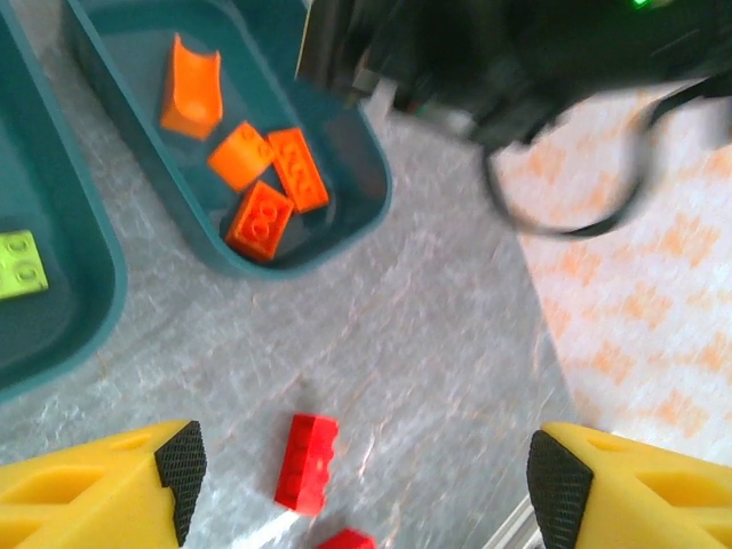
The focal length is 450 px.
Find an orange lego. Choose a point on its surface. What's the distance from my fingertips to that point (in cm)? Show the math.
Where the fingertips would meet: at (366, 442), depth ≈ 9.4 cm
Orange lego: at (191, 103), depth ≈ 30.0 cm
Forward = object depth - fingertip depth = 30.0 - 9.4 = 20.6 cm
Right of the fingertips ≈ -11.5 cm
Down from the fingertips ≈ -15.0 cm
Straight-line distance = √(forward² + right² + down²) = √(20.6² + (-11.5)² + (-15.0)²) = 28.0 cm
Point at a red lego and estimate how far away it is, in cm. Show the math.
Pixel: (309, 454)
Opposite edges: (297, 511), (319, 417)
Span in pixels = √((319 - 297)² + (511 - 417)²) = 97 px
Physical span ≈ 6.2 cm
Distance from the camera = focal length · physical span / span in pixels = 450 · 6.2 / 97 = 28.8 cm
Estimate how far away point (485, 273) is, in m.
0.519
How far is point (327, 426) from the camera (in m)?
0.321
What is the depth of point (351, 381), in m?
0.378
